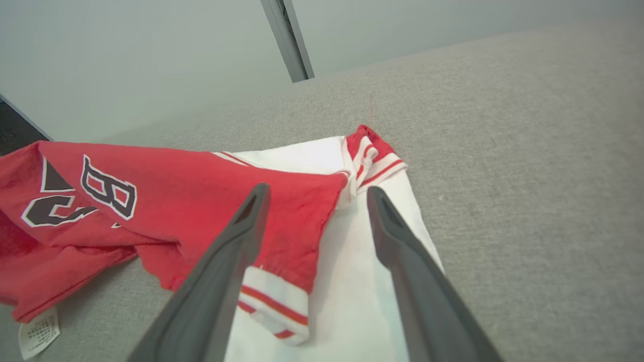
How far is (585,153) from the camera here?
5.48 inches

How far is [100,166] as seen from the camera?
187 millimetres

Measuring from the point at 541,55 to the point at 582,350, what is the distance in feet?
0.847

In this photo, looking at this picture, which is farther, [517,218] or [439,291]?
[517,218]

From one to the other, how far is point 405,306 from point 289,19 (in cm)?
64.1

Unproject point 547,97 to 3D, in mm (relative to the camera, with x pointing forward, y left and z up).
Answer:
(181, -174, 62)

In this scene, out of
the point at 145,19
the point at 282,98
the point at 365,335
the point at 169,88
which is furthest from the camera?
the point at 169,88

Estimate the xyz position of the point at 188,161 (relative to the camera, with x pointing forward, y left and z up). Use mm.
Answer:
(165, 89, 11)

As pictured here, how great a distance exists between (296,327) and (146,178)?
14.2 centimetres

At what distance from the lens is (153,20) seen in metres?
0.579

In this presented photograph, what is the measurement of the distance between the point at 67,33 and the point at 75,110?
279 millimetres

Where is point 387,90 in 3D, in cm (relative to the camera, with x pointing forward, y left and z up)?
(25.5, -7.0, 9.1)

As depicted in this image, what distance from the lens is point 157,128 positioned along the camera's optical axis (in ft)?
1.307

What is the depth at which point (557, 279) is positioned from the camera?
0.104 metres

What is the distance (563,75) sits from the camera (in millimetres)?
195

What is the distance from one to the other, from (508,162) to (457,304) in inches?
5.11

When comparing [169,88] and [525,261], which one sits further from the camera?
[169,88]

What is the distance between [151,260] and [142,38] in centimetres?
69.3

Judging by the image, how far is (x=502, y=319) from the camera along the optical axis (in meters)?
0.101

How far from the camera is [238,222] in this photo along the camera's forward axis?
84 millimetres

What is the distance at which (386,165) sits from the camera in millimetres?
166

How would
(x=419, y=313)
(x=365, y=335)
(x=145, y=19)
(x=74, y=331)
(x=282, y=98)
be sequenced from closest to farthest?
(x=419, y=313)
(x=365, y=335)
(x=74, y=331)
(x=282, y=98)
(x=145, y=19)

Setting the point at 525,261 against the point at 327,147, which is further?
the point at 327,147
